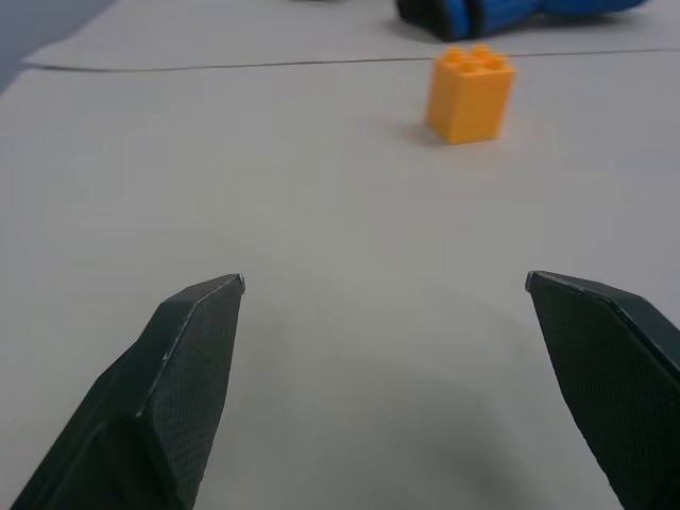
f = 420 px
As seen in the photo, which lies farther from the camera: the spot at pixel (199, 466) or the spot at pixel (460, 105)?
the spot at pixel (460, 105)

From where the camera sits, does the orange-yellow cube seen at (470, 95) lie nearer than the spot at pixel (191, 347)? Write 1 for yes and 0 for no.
0

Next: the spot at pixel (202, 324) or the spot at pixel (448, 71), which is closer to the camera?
the spot at pixel (202, 324)

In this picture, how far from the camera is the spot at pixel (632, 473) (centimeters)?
approx. 6.5 cm

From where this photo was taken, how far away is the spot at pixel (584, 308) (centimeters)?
approx. 7.8 cm

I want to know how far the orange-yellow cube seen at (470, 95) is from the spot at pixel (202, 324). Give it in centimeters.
approx. 17.9 cm

